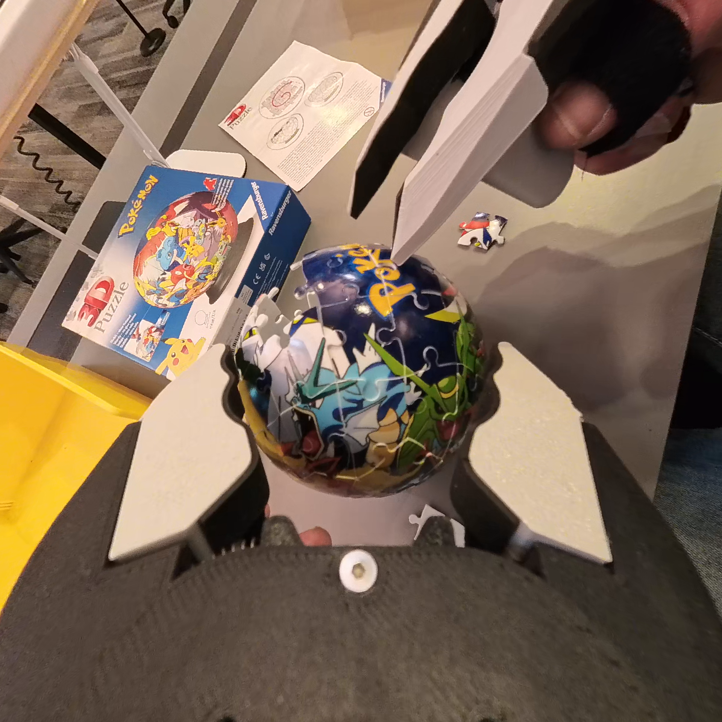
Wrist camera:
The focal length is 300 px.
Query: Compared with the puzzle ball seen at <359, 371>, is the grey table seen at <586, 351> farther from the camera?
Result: Yes.
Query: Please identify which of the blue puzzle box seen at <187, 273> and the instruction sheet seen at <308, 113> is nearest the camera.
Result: The blue puzzle box.
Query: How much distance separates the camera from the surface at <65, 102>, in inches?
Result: Around 103.6 in.
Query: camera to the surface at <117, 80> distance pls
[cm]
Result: Around 237.4 cm.
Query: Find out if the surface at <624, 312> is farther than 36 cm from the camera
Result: No.
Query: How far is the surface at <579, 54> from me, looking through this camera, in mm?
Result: Around 83 mm.
